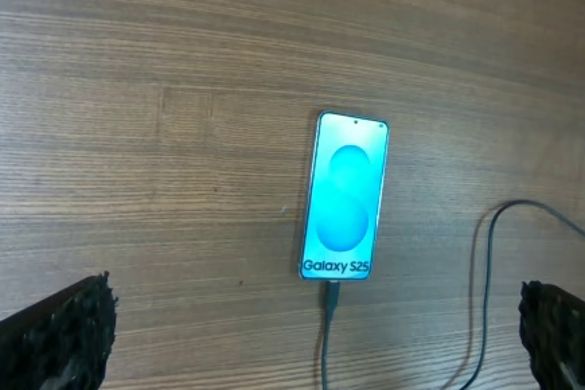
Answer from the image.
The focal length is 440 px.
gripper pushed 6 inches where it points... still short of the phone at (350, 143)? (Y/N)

Y

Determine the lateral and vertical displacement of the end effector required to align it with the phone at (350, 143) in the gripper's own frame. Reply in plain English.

It's 0.8 inches right and 3.7 inches down.

